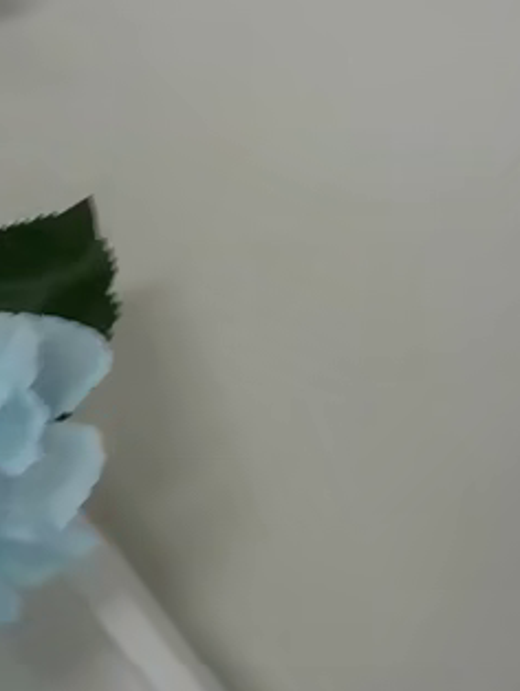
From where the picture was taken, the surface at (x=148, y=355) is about 0.326 m away.
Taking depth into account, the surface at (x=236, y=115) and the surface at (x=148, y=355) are 0.103 m apart.
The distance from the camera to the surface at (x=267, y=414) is 0.329 m.
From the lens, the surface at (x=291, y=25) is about 0.358 m away.
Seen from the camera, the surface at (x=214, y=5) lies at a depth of 0.354 m.
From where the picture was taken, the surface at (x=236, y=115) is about 0.348 m away.
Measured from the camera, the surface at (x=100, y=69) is 0.343 m away.
